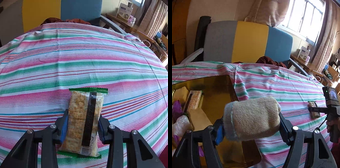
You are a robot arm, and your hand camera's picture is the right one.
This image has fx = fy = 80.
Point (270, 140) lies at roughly 166 mm from the camera.
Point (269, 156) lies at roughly 125 mm from the camera.
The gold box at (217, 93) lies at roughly 257 mm from the camera.
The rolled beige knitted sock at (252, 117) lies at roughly 79 mm from the camera.
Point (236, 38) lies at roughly 771 mm from the camera.
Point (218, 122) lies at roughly 75 mm from the camera.
